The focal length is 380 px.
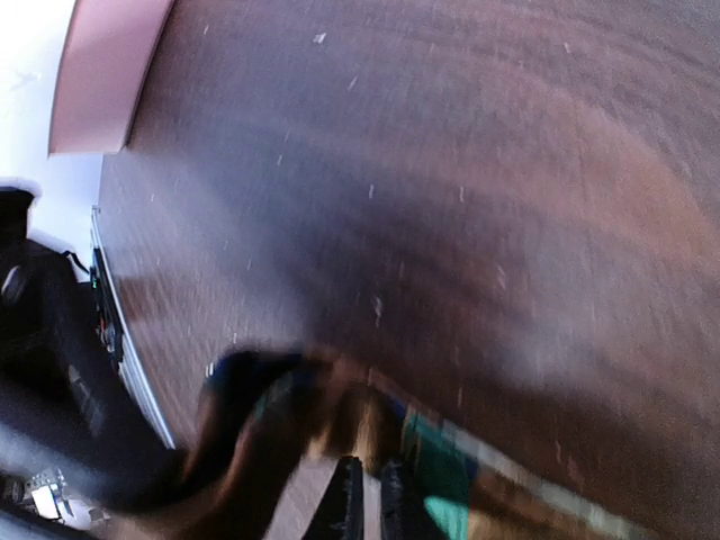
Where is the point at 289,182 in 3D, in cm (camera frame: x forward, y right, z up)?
(12.5, -2.6, 2.9)

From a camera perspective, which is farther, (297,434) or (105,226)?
(105,226)

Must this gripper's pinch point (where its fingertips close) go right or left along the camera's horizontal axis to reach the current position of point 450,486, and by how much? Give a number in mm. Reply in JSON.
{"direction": "right", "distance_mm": 19}

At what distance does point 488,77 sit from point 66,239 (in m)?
0.732

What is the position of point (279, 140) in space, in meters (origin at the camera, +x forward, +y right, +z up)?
(0.128, -0.031, 0.045)

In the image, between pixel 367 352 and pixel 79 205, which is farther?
pixel 79 205

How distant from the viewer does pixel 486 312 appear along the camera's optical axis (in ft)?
0.259

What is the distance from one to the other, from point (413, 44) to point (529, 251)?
0.197 feet

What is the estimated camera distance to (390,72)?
0.303ft

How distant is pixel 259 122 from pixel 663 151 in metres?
0.133

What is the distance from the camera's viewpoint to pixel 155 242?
9.46 inches

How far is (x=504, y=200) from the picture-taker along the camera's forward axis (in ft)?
0.245

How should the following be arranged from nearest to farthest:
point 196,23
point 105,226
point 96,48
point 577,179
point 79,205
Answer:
point 577,179 < point 196,23 < point 96,48 < point 105,226 < point 79,205

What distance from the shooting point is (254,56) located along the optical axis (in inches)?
5.54

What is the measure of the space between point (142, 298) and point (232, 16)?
22.9 centimetres

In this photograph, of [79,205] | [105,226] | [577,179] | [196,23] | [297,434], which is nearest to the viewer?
[577,179]

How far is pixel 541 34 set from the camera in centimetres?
6.4

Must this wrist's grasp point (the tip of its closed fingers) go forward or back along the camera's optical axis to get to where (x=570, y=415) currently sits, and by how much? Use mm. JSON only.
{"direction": "back", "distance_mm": 26}

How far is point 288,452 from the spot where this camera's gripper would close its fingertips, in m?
0.023

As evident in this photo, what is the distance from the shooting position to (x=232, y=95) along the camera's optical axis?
0.155 m

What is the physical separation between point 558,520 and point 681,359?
1.78 inches

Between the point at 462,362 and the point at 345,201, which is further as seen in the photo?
the point at 345,201

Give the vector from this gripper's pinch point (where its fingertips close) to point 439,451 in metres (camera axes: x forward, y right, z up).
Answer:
(-0.006, 0.017, 0.009)

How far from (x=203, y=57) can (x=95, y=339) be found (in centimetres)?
17.6

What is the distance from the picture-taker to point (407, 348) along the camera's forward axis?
94mm

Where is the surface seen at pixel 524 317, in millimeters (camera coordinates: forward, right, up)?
(73, 32, -10)

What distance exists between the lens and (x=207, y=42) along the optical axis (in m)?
0.178
